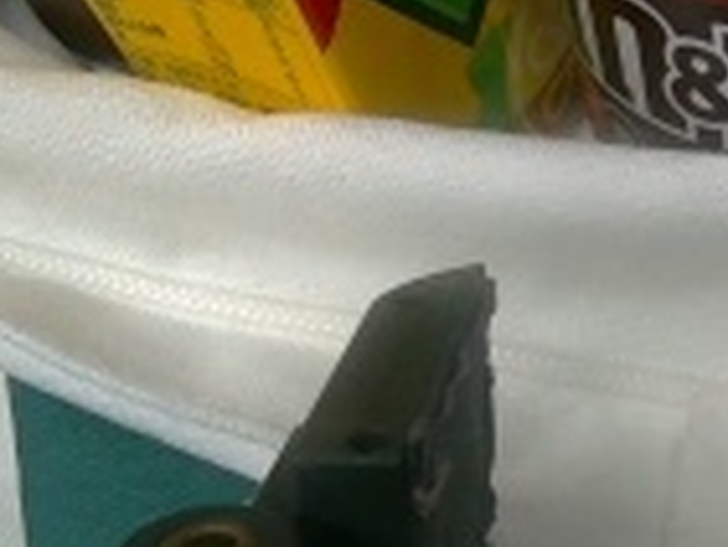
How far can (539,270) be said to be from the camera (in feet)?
0.397

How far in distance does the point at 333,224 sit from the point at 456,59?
2.7cm

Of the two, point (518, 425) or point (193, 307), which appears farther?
point (193, 307)

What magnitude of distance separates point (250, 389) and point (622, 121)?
0.052 meters

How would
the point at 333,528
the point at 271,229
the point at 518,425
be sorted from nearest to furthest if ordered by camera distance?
the point at 333,528, the point at 518,425, the point at 271,229

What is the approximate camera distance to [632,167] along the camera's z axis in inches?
4.80

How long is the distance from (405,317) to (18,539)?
0.086 metres

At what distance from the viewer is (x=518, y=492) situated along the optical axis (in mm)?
110

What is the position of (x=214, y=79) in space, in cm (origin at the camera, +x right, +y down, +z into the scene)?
(-1.7, -2.3, 14.2)

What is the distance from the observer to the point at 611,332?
119mm

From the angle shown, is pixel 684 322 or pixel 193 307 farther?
pixel 193 307

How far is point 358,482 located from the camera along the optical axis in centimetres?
7.0

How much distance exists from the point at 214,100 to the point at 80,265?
1.06 inches

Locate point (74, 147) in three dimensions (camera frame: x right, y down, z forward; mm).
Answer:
(-34, -15, 146)

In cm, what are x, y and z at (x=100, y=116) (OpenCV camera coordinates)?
(-3.1, -1.9, 14.5)

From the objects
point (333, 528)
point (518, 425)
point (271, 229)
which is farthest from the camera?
point (271, 229)

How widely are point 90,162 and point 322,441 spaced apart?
0.082 metres

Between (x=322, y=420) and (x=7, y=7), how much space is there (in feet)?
0.471

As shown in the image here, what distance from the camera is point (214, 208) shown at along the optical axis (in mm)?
141

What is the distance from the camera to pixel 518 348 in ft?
0.405

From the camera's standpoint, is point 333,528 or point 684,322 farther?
point 684,322

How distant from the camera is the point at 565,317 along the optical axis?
0.120m

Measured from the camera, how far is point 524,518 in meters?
0.109
